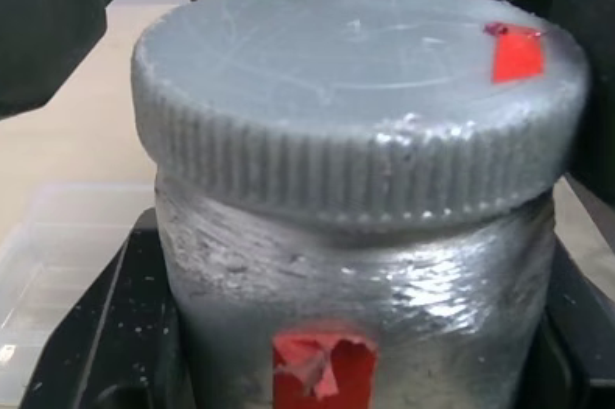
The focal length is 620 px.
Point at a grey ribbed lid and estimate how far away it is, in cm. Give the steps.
Pixel: (323, 101)
Edge pixels: (134, 103), (583, 103)
Span in the image = 583 − 134 = 449 px
Physical span ≈ 4.2 cm
Distance from the camera = focal length × physical span ÷ span in the image = 620 × 4.2 ÷ 449 = 5.8 cm
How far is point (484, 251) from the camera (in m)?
0.056
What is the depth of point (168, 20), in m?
0.069
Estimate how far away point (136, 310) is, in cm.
6.6
